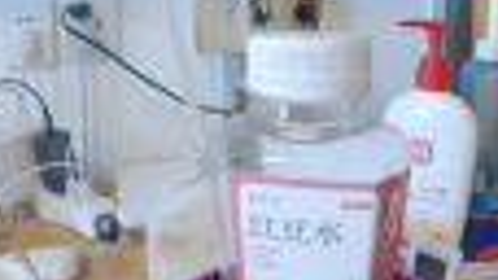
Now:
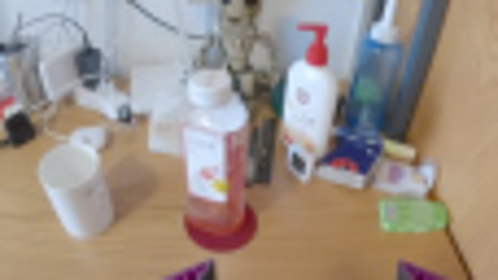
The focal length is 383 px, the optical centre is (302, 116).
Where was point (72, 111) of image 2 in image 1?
[32, 226]
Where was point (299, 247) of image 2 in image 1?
out of view
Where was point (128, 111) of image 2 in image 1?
[113, 224]
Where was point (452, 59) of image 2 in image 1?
out of view
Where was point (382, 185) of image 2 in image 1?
out of view
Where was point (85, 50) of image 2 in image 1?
[46, 130]
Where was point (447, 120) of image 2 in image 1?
out of view
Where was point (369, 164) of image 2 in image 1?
out of view
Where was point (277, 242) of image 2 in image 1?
out of view
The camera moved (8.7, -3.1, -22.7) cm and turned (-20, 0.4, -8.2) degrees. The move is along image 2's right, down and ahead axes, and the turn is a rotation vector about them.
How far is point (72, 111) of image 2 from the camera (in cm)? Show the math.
Same point in image 1: (32, 226)
Lens distortion: too large to triangulate
Depth ≈ 56.2 cm
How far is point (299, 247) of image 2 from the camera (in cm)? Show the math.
Same point in image 1: out of view, so can't triangulate
Depth ≈ 42.5 cm
